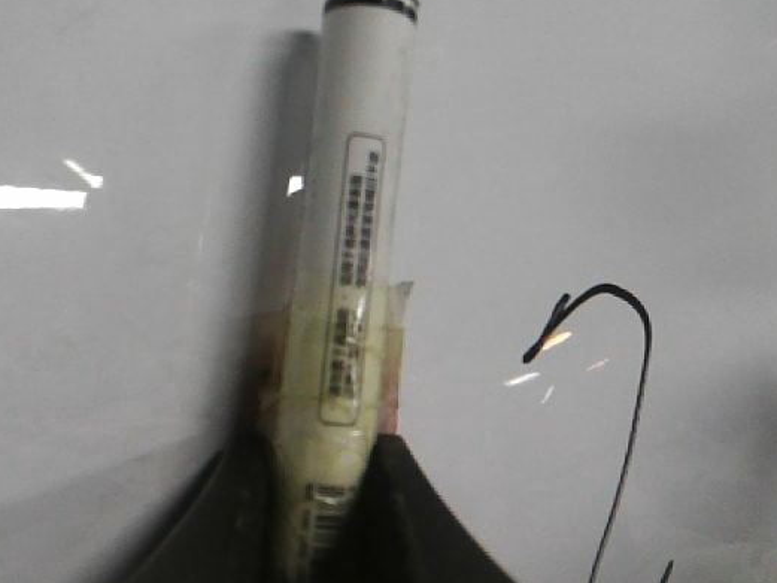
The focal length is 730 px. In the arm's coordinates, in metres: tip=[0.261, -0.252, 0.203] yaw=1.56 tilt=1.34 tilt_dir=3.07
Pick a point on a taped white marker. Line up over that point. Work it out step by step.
Taped white marker: pixel (355, 252)
Where the gripper would land: (316, 491)
Gap right in the image ~ -0.008 m, after correcting for the viewing angle (in raw pixels, the point is right of the landing spot)
Gap up in the image ~ 0.003 m
Image right, in the arm's axes = (cos(yaw), sin(yaw)) = (cos(1.56), sin(1.56)) = (0.011, 1.000)
Image up, in the arm's axes = (-sin(yaw), cos(yaw)) = (-1.000, 0.011)
Move = gap right * image right + gap up * image up = -0.008 * (0.011, 1.000) + 0.003 * (-1.000, 0.011) = (-0.003, -0.008) m
Goal = tip + move = (0.261, -0.252) + (-0.003, -0.008) = (0.258, -0.260) m
Distance to move = sqrt((-0.003)**2 + (-0.008)**2) = 0.009 m
Lined up before the move (within 0.02 m)? 0.009 < 0.02, so yes
